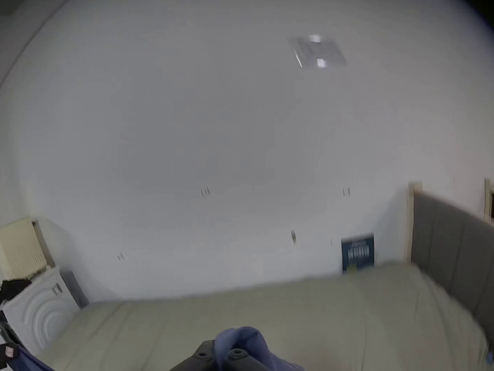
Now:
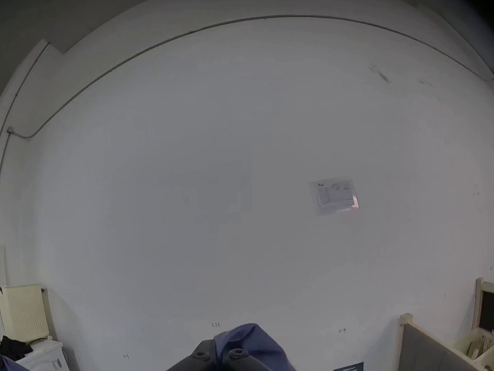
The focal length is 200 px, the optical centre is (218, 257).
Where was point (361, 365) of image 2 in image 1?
[371, 239]
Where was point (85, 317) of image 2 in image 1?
[77, 231]
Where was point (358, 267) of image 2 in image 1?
[354, 126]
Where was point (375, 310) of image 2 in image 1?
[379, 176]
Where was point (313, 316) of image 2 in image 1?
[312, 176]
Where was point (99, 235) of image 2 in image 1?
[79, 140]
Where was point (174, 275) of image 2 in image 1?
[158, 151]
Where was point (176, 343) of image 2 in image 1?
[169, 226]
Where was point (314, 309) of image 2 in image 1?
[312, 168]
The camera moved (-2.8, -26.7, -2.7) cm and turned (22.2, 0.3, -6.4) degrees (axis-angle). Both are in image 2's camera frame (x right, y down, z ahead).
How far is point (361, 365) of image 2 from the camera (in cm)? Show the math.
Match in image 1: (371, 239)
Lens distortion: too large to triangulate
Depth ~ 77.1 cm
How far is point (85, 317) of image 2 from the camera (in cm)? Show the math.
Match in image 1: (77, 231)
Lens distortion: too large to triangulate
Depth ~ 117.9 cm
